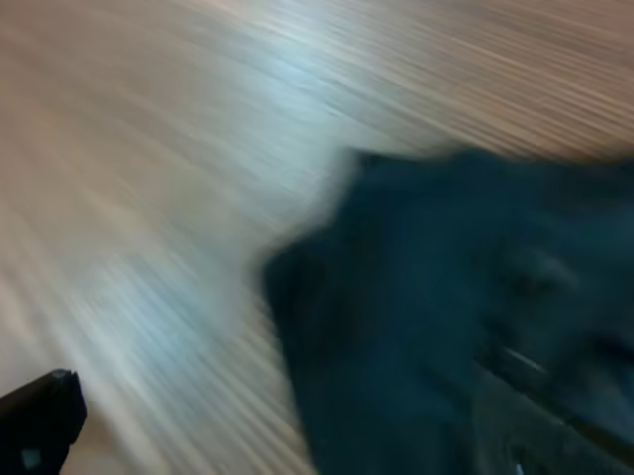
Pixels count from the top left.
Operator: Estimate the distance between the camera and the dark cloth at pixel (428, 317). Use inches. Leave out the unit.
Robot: 7.9
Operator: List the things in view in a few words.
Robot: Dark cloth, wood-grain surface, gripper parts
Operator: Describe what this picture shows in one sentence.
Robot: A blurry close-up shows a dark, bluish cloth-like item lying on a light brown wood-grain surface, with black gripper parts at the bottom edge.
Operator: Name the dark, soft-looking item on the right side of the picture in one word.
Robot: Cloth
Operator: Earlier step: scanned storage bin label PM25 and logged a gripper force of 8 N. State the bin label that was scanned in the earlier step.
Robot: The scanned bin label was PM25.
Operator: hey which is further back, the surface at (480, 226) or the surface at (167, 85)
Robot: surface at (167, 85)
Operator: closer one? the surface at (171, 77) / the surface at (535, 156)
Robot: surface at (535, 156)
